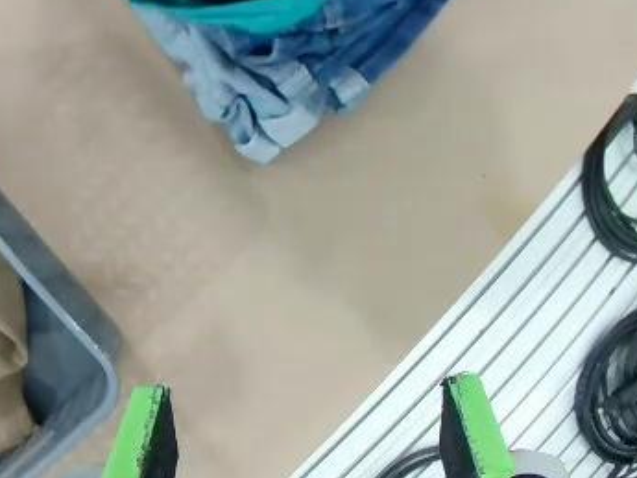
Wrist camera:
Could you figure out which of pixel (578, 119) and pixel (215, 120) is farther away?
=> pixel (578, 119)
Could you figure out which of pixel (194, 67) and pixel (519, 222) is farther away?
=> pixel (519, 222)
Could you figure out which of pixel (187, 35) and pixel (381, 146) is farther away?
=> pixel (381, 146)
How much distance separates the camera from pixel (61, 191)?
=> 0.45 m
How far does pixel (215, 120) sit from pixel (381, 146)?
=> 0.13 m
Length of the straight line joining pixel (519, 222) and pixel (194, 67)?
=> 0.28 m
